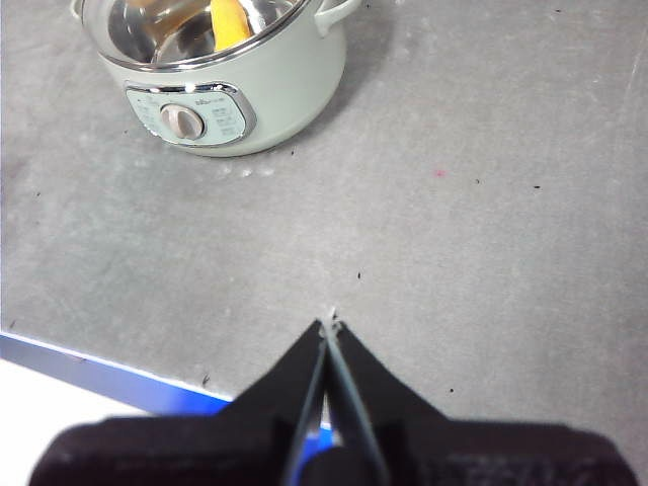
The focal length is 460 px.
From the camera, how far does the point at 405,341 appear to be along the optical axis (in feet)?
1.24

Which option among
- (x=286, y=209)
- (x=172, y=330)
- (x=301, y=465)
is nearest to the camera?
(x=301, y=465)

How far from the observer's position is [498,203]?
0.42 meters

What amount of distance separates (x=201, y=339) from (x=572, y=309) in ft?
1.03

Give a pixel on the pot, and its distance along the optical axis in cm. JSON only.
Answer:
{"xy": [219, 86], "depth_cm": 39.1}

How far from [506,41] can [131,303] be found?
484 millimetres

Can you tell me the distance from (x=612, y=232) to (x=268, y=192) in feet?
1.04

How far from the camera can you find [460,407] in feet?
1.15

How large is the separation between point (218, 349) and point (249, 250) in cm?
9.8

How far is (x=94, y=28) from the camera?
435 mm

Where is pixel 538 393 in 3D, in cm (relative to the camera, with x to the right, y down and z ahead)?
(15.4, 11.4, 34.4)

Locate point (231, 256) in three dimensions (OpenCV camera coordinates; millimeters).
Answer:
(-99, 15, 446)

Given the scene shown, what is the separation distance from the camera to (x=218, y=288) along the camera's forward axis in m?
0.43

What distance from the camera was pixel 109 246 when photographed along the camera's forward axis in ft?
1.56

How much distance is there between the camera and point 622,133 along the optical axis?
1.417ft

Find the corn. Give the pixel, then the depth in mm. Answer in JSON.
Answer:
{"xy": [231, 17], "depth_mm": 488}

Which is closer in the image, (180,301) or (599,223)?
(599,223)

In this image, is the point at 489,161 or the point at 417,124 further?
the point at 417,124

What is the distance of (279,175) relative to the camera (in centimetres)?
47.9
